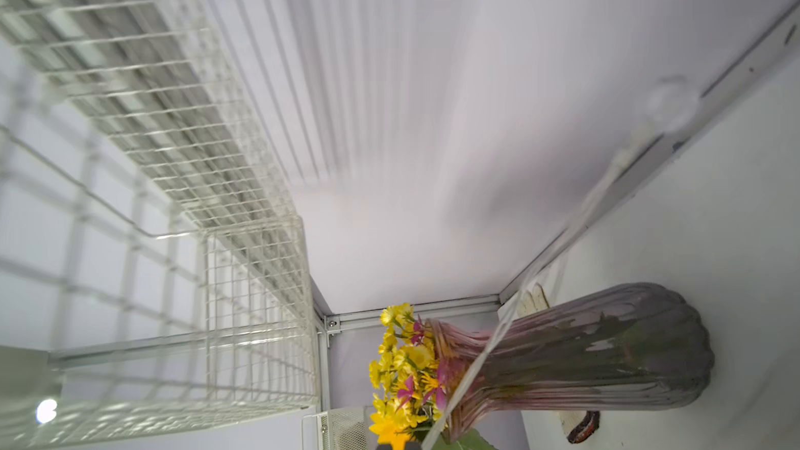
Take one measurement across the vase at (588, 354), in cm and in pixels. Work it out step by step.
Real span ≈ 17.9 cm
Endpoints: (480, 371), (708, 337)
Span in the image = √((708 − 480)² + (371 − 337)²) = 231 px
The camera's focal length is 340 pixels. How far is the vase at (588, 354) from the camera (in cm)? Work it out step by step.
Distance = focal length × real span ÷ span in the image = 340 × 17.9 ÷ 231 = 26.3 cm
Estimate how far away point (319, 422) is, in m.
0.691
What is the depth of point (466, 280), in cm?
64.5
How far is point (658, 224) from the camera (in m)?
0.305
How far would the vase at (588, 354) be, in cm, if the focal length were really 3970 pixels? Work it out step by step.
Distance = focal length × real span ÷ span in the image = 3970 × 17.9 ÷ 231 = 307.6 cm
